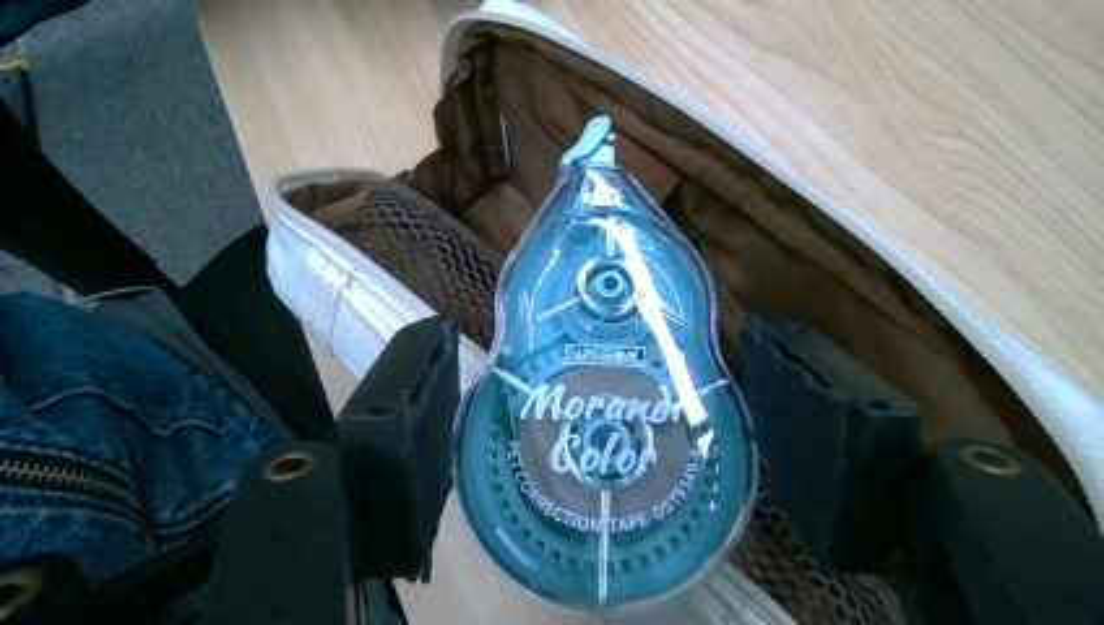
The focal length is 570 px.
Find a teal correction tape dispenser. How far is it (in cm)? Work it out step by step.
Position in the image: (602, 459)
Endpoints: (462, 408), (713, 339)
Apparent span = √((713 - 462)² + (408 - 339)²) = 260 px
Actual span ≈ 4.0 cm
Depth = focal length × actual span / apparent span = 570 × 4.0 / 260 = 8.8 cm
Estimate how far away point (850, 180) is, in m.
0.236
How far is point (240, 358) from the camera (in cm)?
30.9
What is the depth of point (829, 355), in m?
0.080
